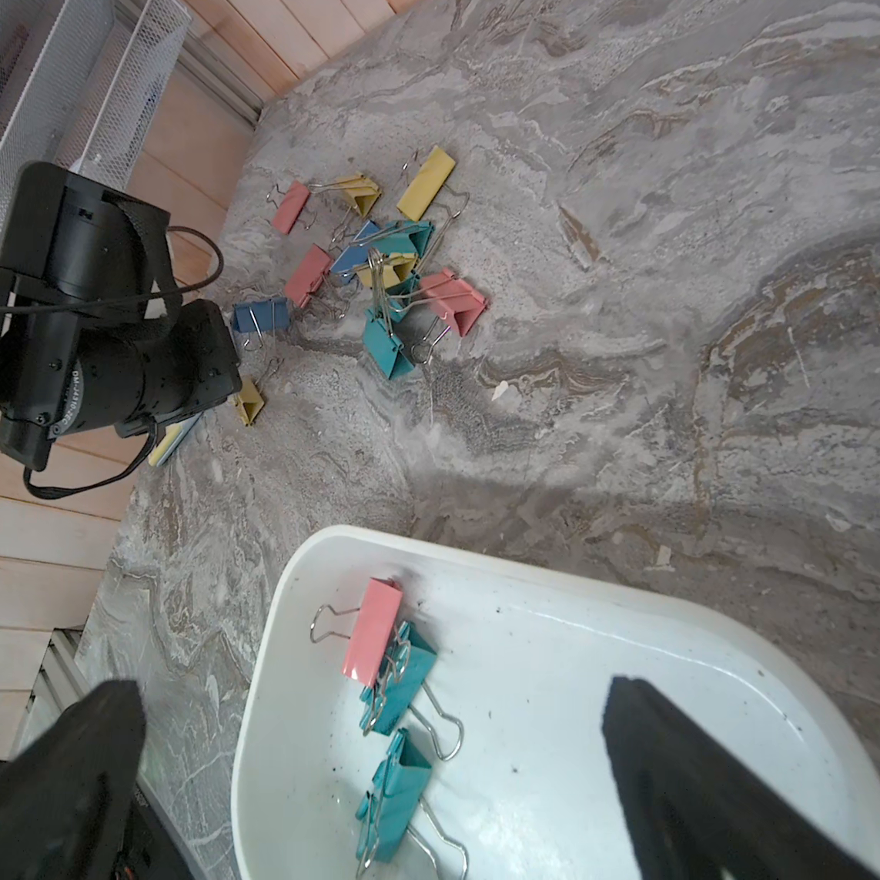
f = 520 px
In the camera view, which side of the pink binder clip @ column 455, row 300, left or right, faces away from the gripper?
right
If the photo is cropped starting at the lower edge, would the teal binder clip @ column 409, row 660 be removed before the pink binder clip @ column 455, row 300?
yes
